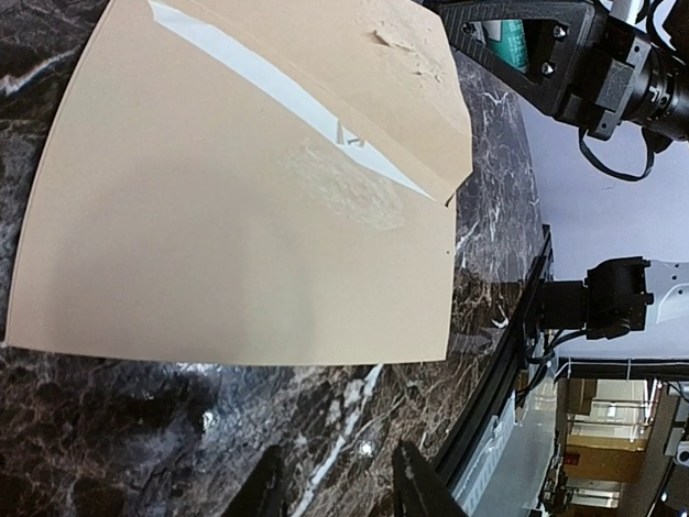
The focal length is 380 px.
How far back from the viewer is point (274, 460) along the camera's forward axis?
0.081 metres

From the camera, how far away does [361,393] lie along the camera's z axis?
15.9 centimetres

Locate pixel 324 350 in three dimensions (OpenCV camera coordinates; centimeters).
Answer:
(-0.8, 3.5, 14.0)

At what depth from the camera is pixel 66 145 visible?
71 millimetres

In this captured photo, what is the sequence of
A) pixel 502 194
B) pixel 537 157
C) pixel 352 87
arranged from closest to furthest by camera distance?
pixel 352 87 < pixel 502 194 < pixel 537 157

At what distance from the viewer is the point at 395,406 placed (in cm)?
18.1

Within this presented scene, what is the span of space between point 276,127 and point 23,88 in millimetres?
82

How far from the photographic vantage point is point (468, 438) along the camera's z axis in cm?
26.4

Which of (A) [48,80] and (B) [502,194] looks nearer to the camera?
(A) [48,80]

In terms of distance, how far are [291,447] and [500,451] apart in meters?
0.299

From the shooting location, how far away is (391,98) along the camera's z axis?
160 millimetres

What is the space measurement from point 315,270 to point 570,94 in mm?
156

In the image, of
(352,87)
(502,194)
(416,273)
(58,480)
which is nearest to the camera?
(58,480)

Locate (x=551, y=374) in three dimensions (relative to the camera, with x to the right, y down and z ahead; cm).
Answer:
(37.7, 20.9, 59.3)

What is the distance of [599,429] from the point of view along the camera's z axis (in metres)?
3.461

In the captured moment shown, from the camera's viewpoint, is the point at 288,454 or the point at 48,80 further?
the point at 288,454

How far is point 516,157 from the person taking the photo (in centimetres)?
42.3

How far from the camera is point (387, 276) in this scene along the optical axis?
17.2cm

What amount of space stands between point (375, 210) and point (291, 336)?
0.225ft

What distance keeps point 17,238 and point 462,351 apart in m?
0.254

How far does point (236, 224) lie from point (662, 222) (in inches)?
26.51

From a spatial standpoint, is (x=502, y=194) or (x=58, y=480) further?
(x=502, y=194)

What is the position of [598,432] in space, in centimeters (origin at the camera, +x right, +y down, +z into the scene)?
(301.6, 205.0, 345.0)
